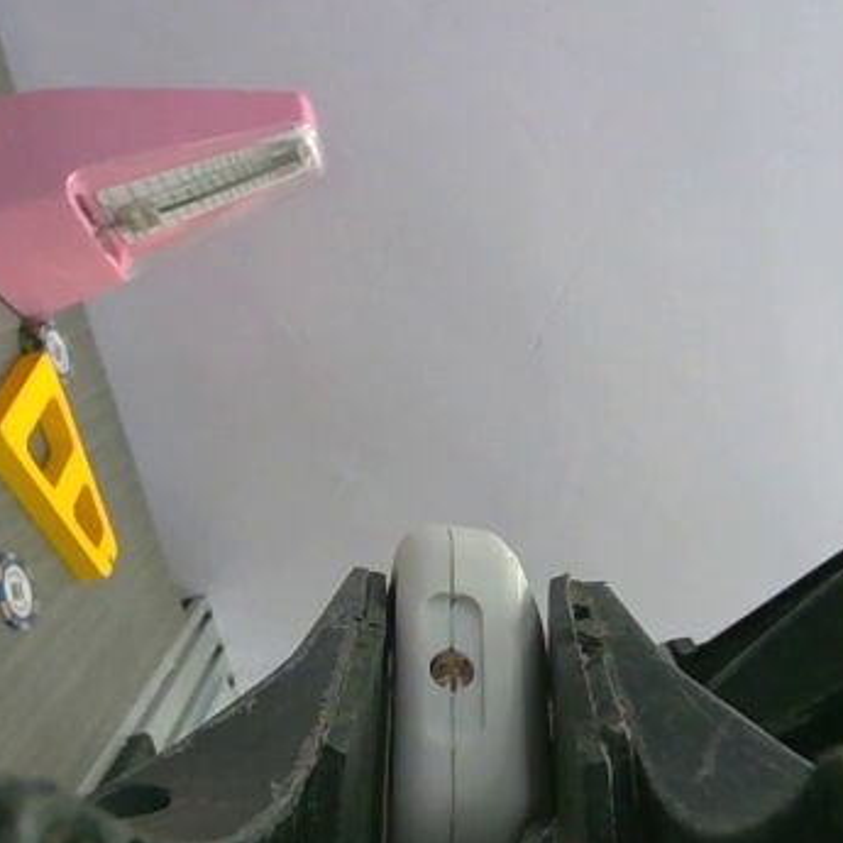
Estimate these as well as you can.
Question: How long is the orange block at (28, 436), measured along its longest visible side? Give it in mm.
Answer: about 120 mm

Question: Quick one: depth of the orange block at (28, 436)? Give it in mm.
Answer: about 572 mm

